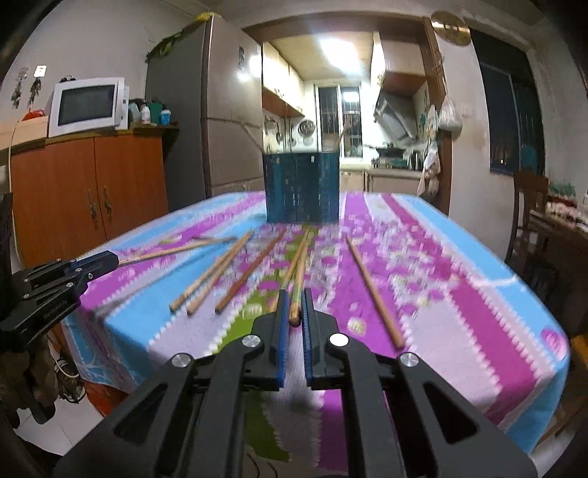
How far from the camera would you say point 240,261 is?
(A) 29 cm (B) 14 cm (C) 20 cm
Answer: (A) 29 cm
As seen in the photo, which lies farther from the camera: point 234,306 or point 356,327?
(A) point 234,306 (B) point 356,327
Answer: (A) point 234,306
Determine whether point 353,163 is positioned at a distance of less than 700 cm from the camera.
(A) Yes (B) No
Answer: (A) Yes
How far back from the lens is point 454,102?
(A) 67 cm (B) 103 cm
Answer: (B) 103 cm
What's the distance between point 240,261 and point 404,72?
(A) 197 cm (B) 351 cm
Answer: (A) 197 cm
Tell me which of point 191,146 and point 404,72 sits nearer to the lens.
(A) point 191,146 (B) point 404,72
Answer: (A) point 191,146
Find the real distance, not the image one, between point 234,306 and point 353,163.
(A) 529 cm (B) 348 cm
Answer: (B) 348 cm
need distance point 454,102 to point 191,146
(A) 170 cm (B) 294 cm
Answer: (A) 170 cm
